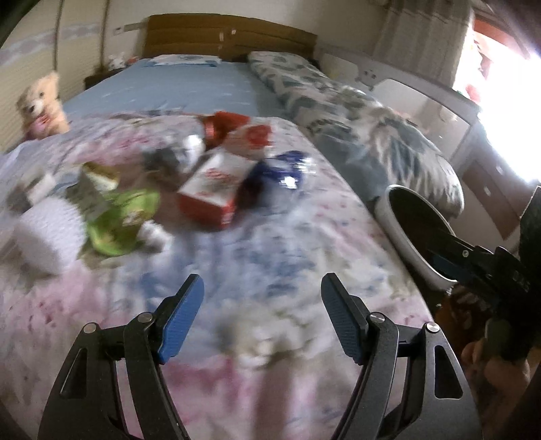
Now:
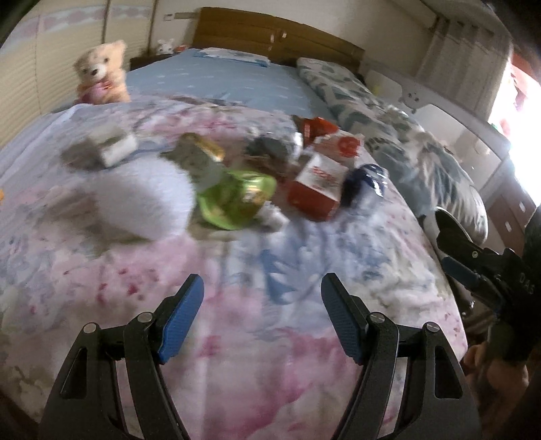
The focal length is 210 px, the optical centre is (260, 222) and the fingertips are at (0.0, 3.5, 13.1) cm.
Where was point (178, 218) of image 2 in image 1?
[72, 251]
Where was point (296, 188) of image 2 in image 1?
[182, 199]
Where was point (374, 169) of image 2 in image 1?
[289, 156]
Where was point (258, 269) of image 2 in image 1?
[139, 294]
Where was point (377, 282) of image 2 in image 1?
[286, 297]
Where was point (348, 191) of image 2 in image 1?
[252, 188]
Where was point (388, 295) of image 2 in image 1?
[307, 312]
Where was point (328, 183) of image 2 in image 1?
[223, 185]
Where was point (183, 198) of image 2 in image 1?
[75, 231]
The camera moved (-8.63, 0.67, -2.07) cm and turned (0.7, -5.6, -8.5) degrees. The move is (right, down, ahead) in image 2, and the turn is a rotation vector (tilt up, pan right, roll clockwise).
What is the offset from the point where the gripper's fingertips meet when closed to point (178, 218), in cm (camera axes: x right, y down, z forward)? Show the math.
Same point in image 1: (72, 251)
Lens distortion: too large to triangulate
Depth by eye ≈ 14.1 cm
Right of the camera ≈ -5.8 cm
Down from the camera ≈ -0.3 cm
From the fingertips = (right, down, depth) - fingertips = (-5.8, -0.3, 14.1) - (0.0, 3.5, 13.1) = (-5.8, -3.8, 1.0) cm
If I closed now, would that point be between the fingertips? no
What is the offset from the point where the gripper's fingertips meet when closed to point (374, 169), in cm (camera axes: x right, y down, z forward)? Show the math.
Same point in image 1: (289, 156)
Lens distortion: too large to triangulate
Depth by eye ≈ 24.1 cm
Right of the camera ≈ 15.1 cm
Down from the camera ≈ -6.9 cm
From the fingertips = (right, down, depth) - fingertips = (15.1, -6.9, 24.1) - (0.0, 3.5, 13.1) = (15.1, -10.4, 11.0) cm
If I closed now, would that point be between the fingertips? no
